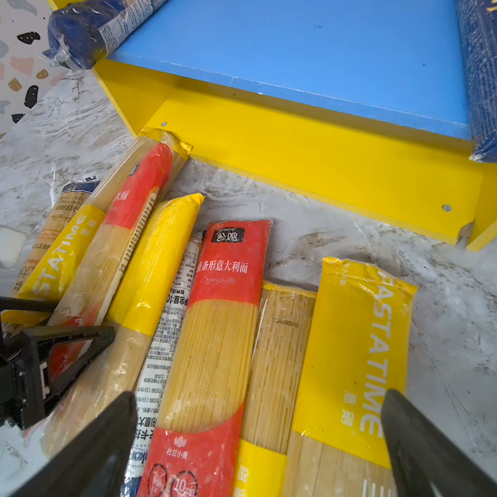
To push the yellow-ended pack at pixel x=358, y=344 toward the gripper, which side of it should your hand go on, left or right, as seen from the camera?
Right.
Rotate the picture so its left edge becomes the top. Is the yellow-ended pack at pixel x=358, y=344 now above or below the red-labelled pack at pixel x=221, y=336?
Below.
